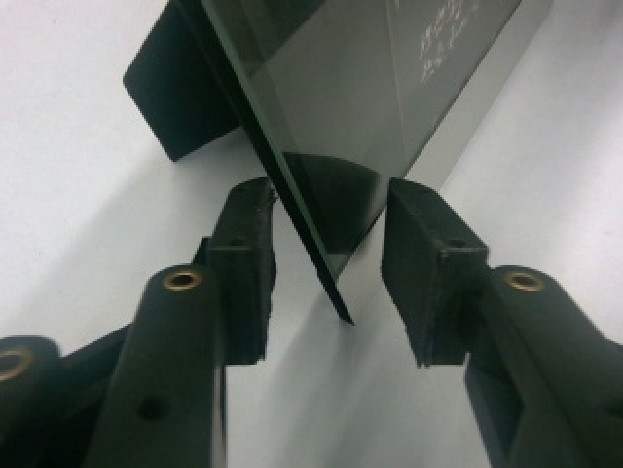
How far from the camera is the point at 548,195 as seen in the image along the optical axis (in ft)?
0.459

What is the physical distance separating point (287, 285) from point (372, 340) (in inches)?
1.21

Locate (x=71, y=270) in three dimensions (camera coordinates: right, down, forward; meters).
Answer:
(-0.081, 0.012, 0.140)

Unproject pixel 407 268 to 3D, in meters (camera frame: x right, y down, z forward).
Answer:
(0.020, 0.007, 0.087)

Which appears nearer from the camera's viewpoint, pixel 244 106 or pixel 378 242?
pixel 244 106

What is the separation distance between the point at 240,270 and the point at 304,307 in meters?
0.059

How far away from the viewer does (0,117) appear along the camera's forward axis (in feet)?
0.577

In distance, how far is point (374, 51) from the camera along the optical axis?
79 millimetres

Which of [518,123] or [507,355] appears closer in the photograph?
[507,355]

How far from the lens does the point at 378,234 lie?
10.7 centimetres

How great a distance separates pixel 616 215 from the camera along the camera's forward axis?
5.31 inches

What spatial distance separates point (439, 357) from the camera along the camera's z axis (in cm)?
8.1

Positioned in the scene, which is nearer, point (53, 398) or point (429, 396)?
point (53, 398)

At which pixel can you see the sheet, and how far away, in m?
(10, 176), 0.161 m

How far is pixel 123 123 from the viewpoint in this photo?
0.169 m

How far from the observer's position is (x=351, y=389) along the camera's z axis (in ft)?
0.385

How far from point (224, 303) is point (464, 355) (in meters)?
0.046

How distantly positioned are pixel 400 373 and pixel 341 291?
1.42 inches
